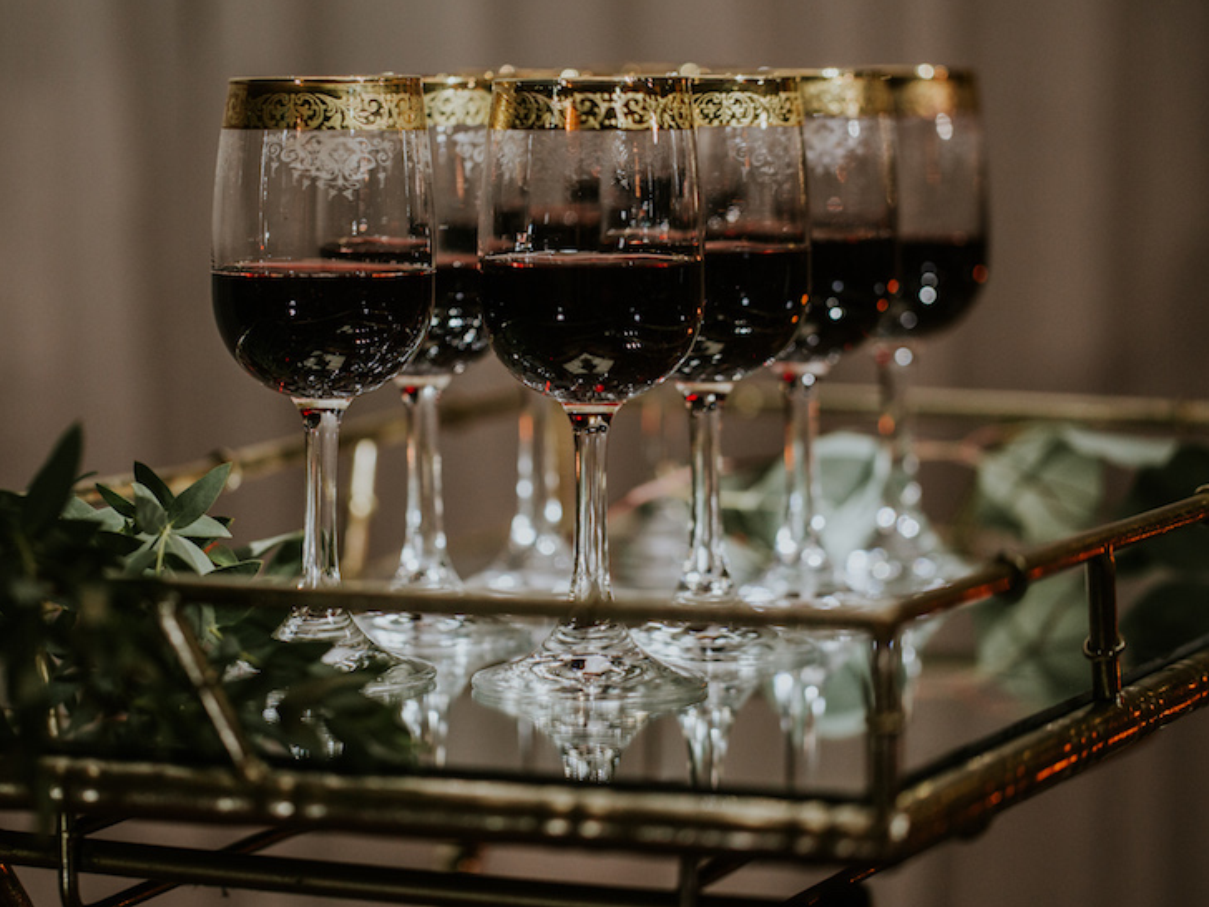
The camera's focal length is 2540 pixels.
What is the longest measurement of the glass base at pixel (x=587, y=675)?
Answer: I'd guess 7 centimeters.
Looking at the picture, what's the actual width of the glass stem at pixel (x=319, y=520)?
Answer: roughly 1 centimeter
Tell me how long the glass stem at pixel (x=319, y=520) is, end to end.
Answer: I make the glass stem at pixel (x=319, y=520) about 8 centimeters.
